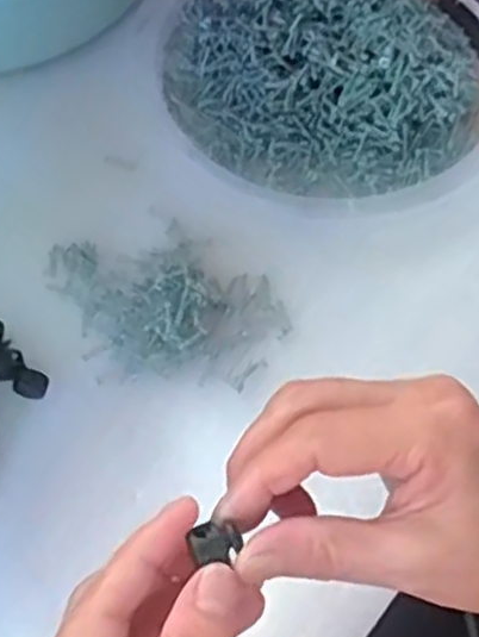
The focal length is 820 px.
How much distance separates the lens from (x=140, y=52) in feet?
1.78

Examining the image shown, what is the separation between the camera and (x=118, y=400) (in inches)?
16.88

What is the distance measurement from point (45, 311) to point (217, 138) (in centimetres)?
15.0

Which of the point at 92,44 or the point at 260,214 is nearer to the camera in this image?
the point at 260,214

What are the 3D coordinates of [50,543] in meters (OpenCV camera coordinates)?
(-0.093, 0.111, 0.392)

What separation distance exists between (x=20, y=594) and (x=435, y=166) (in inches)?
13.32

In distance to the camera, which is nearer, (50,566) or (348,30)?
(50,566)

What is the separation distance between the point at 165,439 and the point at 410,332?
0.15 meters

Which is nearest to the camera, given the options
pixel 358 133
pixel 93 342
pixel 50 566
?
pixel 50 566

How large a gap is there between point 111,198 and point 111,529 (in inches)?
7.95

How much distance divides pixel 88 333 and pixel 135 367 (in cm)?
3.3

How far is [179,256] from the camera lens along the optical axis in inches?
18.37

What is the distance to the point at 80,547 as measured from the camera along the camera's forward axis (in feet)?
1.29

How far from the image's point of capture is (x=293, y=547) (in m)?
0.26

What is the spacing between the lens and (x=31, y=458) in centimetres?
41.1

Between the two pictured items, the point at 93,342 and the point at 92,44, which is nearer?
the point at 93,342

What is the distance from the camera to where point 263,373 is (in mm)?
443

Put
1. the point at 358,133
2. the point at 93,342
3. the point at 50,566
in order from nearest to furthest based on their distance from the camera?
the point at 50,566 < the point at 93,342 < the point at 358,133

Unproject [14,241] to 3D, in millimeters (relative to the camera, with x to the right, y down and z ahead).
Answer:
(-132, -45, 473)

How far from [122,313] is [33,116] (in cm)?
16.4

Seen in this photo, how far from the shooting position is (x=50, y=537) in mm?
394

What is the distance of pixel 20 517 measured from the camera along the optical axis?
39.6 cm

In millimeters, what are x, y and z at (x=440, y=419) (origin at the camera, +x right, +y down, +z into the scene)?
(63, 33, 266)
